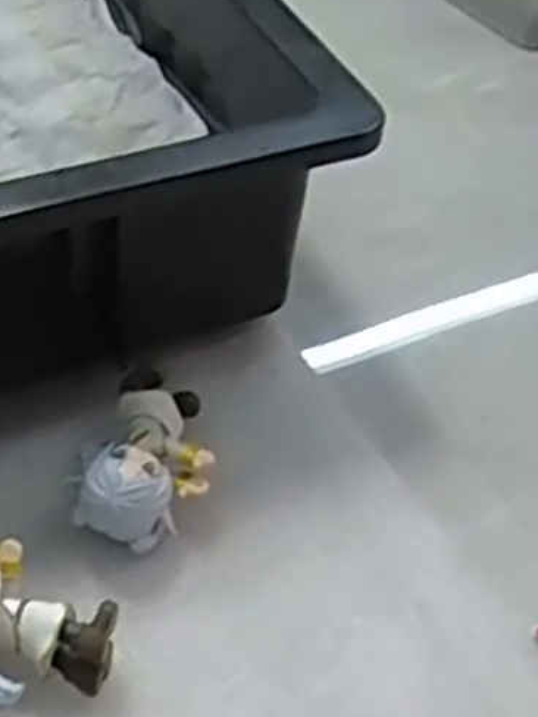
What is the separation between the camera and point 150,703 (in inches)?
12.08

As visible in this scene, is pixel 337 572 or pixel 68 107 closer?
pixel 337 572

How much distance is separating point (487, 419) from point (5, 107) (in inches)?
8.96

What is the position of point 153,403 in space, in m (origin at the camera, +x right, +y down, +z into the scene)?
(-0.038, 0.015, 0.355)

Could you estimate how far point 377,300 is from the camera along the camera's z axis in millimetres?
429

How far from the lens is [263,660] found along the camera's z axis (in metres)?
0.320

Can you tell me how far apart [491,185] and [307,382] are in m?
0.131

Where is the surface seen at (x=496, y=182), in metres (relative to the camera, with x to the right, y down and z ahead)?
(0.093, -0.072, 0.461)

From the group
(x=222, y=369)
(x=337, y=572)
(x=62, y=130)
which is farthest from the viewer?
(x=62, y=130)

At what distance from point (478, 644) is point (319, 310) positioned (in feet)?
0.482

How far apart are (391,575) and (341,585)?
0.67 inches

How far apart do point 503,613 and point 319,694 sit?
0.065m

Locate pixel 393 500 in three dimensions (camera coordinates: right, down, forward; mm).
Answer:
(41, 47, 364)

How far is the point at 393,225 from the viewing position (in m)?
0.450

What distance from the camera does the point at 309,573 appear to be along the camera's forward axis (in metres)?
0.340

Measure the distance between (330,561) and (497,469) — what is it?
73mm

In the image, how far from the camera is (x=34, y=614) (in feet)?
0.977

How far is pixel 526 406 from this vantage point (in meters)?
0.399

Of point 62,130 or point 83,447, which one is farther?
point 62,130

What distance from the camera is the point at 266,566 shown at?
0.341 m

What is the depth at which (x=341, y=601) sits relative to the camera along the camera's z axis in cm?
33.5

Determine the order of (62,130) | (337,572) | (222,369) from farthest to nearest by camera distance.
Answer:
(62,130), (222,369), (337,572)
